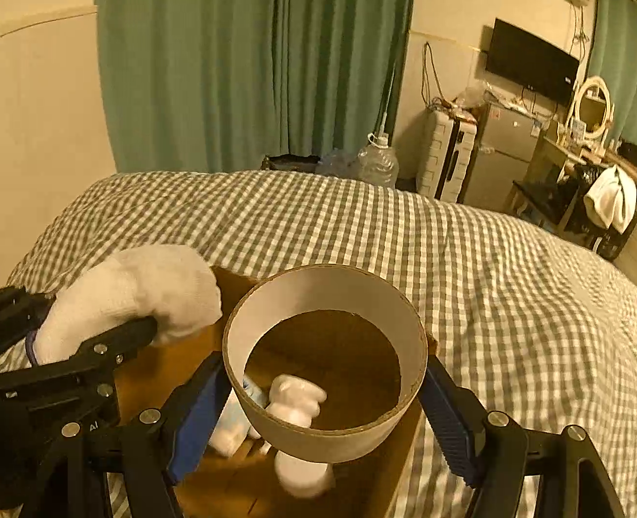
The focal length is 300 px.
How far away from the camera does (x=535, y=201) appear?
52.33 inches

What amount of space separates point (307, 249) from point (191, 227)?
7.69 inches

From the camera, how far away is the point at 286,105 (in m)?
2.072

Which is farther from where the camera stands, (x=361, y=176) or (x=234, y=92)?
(x=361, y=176)

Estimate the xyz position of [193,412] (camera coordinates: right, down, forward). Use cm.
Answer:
(-3.6, 4.3, 7.3)

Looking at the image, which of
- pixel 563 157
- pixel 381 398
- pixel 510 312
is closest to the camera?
pixel 381 398

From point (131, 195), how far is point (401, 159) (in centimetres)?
206.5

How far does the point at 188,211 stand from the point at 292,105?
1.935m

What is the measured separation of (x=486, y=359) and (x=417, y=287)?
5.44 inches

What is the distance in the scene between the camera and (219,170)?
1559 mm

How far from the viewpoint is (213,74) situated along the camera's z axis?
123.1 cm

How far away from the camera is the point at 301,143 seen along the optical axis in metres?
2.291

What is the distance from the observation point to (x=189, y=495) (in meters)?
0.193

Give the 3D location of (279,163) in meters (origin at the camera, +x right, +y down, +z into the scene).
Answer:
(-0.301, -0.747, 2.247)

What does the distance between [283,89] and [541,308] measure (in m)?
2.189

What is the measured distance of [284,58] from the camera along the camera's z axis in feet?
5.956

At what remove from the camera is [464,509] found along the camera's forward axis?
16.6 cm

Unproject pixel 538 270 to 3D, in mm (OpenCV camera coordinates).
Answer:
(368, 13, 405)

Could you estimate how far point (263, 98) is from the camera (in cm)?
190.4

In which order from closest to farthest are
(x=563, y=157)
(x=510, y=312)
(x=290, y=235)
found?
(x=510, y=312) < (x=290, y=235) < (x=563, y=157)

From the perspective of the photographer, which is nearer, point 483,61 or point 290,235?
point 290,235

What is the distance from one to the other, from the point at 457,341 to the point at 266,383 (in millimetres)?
226

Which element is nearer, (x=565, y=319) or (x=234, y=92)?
(x=565, y=319)
